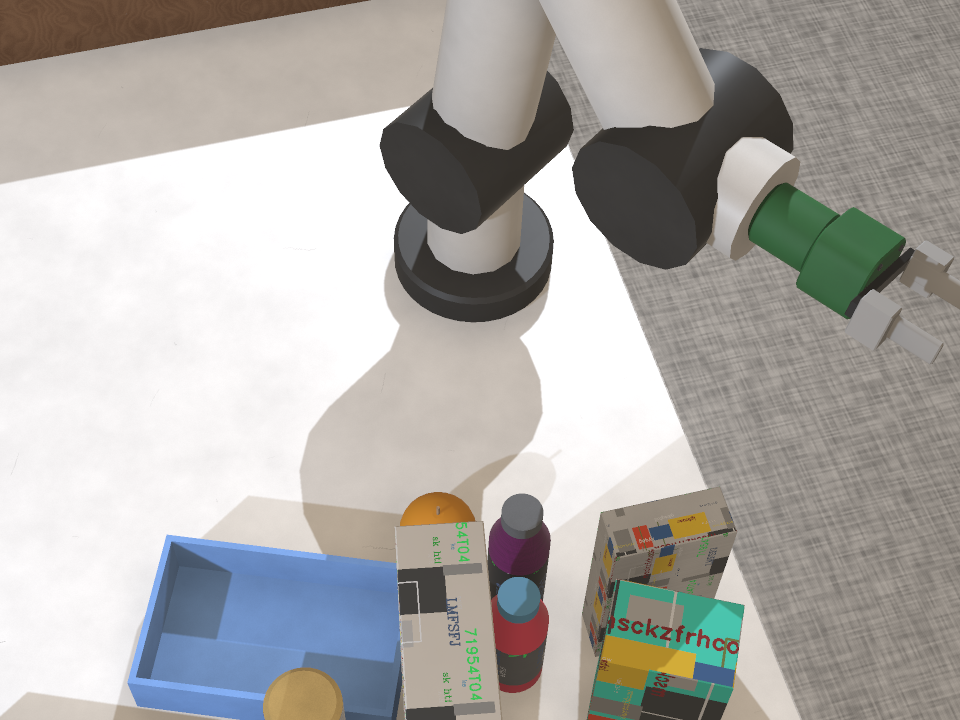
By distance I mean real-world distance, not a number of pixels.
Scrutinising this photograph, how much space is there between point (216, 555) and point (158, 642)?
0.257ft

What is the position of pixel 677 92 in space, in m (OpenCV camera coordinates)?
(0.132, -0.179, 1.045)

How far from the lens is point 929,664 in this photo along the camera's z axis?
1.849 metres

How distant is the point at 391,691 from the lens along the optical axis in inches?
44.70

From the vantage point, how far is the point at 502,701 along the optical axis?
3.876 ft

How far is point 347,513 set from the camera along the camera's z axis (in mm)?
1267

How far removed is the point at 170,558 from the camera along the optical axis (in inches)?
47.30

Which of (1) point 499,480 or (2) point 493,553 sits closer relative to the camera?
(2) point 493,553

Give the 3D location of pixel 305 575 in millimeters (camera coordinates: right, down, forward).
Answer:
(-136, 168, 1219)

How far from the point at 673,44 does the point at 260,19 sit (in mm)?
652

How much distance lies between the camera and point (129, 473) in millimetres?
1282

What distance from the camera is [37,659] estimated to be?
119.2cm

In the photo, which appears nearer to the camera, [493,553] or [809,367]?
[493,553]

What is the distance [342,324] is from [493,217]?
17.3cm

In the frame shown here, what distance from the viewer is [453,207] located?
4.109 ft

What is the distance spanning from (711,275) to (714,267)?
0.015 metres

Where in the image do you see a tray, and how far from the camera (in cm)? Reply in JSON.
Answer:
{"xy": [266, 629], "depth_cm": 120.6}

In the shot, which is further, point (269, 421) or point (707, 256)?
point (707, 256)
